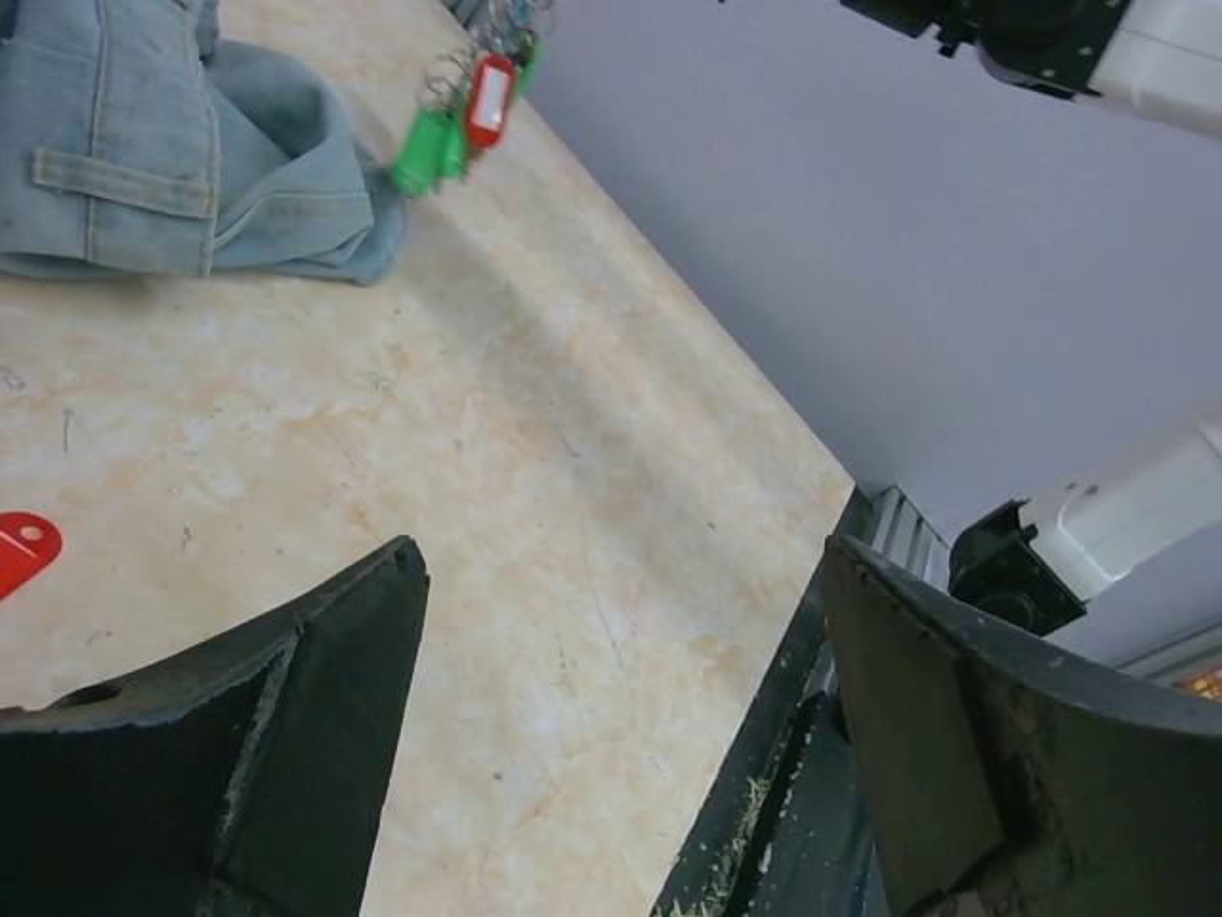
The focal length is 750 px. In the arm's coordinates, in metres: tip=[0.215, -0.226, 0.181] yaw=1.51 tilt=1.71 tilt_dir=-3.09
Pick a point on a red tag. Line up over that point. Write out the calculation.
Red tag: pixel (31, 543)
Spot straight below the gripper: (311, 845)
Error right in the image ≈ -0.117 m
Error up in the image ≈ 0.058 m
Image right, in the arm's axes = (cos(yaw), sin(yaw)) = (cos(1.51), sin(1.51)) = (0.061, 0.998)
Image up, in the arm's axes = (-sin(yaw), cos(yaw)) = (-0.998, 0.061)
Move = error right × image right + error up × image up = -0.117 × (0.061, 0.998) + 0.058 × (-0.998, 0.061) = (-0.065, -0.113) m
Target = tip + move = (0.215, -0.226) + (-0.065, -0.113) = (0.150, -0.339) m
Length of the move = √((-0.065)² + (-0.113)²) = 0.130 m
Lined up already (within 0.02 m)? 0.130 ≥ 0.02, so no
